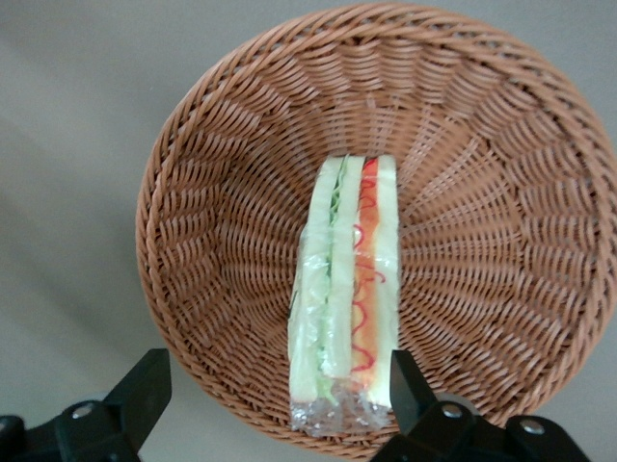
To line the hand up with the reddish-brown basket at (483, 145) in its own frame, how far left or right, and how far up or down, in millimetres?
123 millimetres right and 96 millimetres up
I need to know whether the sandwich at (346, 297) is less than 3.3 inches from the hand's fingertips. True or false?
True
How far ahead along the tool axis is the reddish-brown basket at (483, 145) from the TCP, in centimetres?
About 9.2 centimetres
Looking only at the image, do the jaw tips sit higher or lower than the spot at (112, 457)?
Higher
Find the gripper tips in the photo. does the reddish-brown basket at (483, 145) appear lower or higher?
Higher
